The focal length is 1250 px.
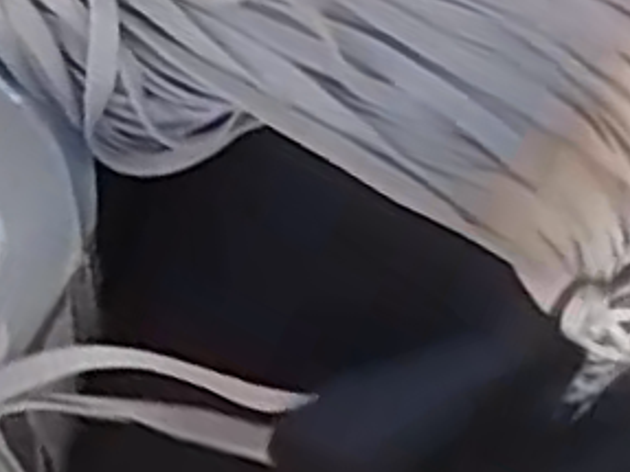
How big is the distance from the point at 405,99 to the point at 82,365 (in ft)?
0.374

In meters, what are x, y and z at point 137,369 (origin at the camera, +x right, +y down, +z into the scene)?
(-0.046, 0.035, 0.324)

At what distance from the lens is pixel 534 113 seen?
0.360 m

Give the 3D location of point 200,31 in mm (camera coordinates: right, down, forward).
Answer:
(-31, -55, 336)

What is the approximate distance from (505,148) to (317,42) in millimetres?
63

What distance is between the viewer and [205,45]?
1.108ft

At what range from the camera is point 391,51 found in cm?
34.4

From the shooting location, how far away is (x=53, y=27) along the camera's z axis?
339mm

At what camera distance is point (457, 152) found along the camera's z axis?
0.355 meters

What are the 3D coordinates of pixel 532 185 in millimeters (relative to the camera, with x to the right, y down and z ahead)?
(61, -15, 363)

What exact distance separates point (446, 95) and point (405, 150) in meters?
0.019

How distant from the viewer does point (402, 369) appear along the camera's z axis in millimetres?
279

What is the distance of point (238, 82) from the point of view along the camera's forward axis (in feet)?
1.126

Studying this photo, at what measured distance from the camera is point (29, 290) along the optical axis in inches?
13.86

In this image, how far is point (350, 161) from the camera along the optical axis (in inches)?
13.89
